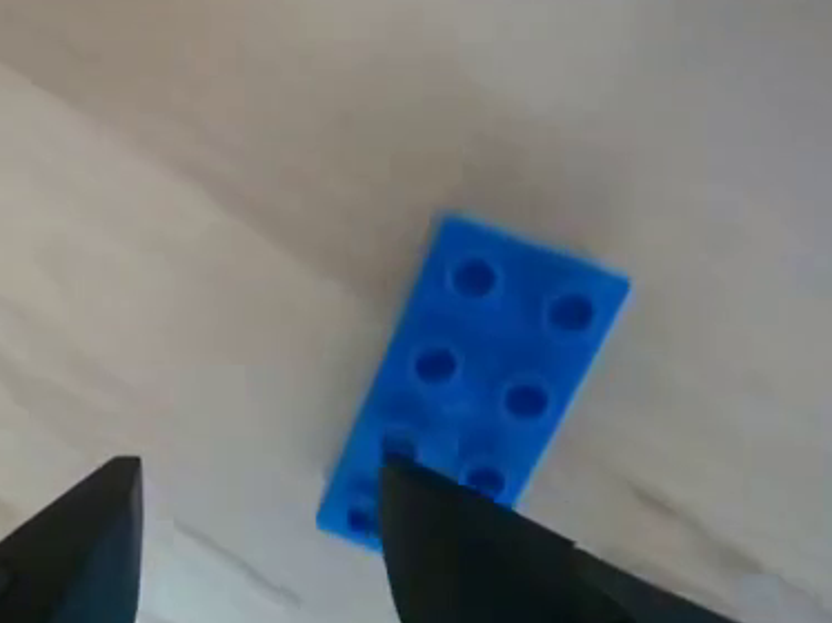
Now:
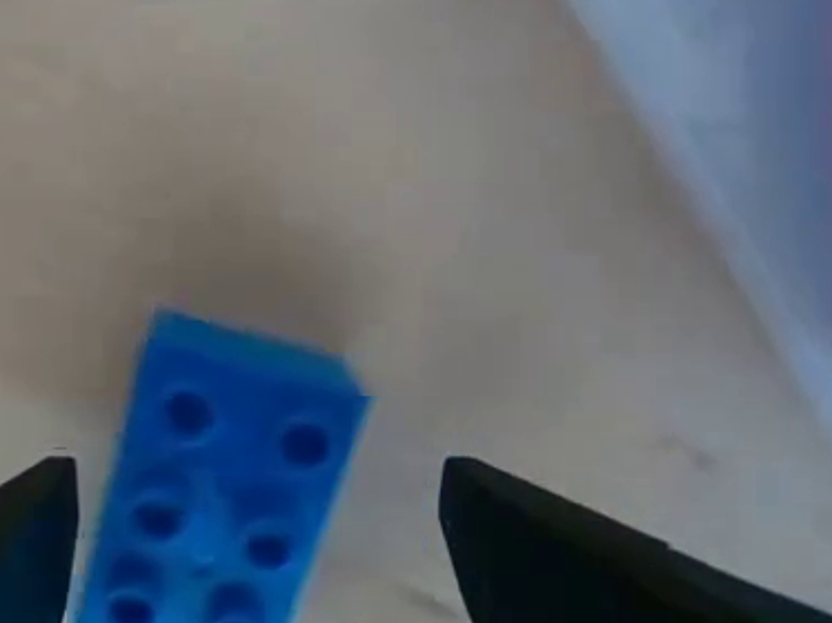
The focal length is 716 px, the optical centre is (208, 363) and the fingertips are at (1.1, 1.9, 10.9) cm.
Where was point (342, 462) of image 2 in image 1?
[603, 331]
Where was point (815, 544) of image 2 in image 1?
out of view
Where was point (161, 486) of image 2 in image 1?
[441, 337]
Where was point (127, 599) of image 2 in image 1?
[397, 434]
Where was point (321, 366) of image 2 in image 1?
[580, 264]
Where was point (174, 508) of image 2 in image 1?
[450, 355]
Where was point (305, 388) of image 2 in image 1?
[576, 265]
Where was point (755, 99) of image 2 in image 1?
out of view
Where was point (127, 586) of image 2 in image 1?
[400, 420]
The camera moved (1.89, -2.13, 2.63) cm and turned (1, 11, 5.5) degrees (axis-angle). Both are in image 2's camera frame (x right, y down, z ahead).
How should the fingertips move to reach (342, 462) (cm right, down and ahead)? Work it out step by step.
Match in image 1: (603, 331)
Lens distortion: small
With the camera's turn undone = (603, 331) rotated by (-1, -11, -5.5) degrees = (435, 317)
Disparity in y = 317 - 462 = -145 px
Pixels from centre = 317 - 363 = -46 px
Depth = (focal length × move down - pixels from centre × move ahead) / disparity = (716 × (-2.13) - (-46) × 2.63) / (-145) = (-1525.08 - (-120.98)) / (-145) = -1404.1 / (-145) = 9.7 cm
Right of the camera = (x - centre x) × depth / focal length = (342 - 208) × 9.7 / 716 = 1.8 cm
Down from the camera = (y - centre y) × depth / focal length = (462 - 363) × 9.7 / 716 = 1.3 cm
From the fingertips = (right, down, depth) - fingertips = (1.8, 1.3, 9.7) - (1.1, 1.9, 10.9) = (0.7, -0.6, -1.2) cm
Between the fingers? yes
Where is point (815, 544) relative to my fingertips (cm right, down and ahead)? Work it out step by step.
Match in image 1: out of view, so can't triangulate
Depth by eye ≈ 12.0 cm
Right of the camera = (x - centre x) × depth / focal length = (815 - 208) × 12.0 / 716 = 10.2 cm
Down from the camera = (y - centre y) × depth / focal length = (544 - 363) × 12.0 / 716 = 3.0 cm
From the fingertips = (right, down, depth) - fingertips = (10.2, 3.0, 12.0) - (1.1, 1.9, 10.9) = (9.1, 1.1, 1.1) cm
Between the fingers? no
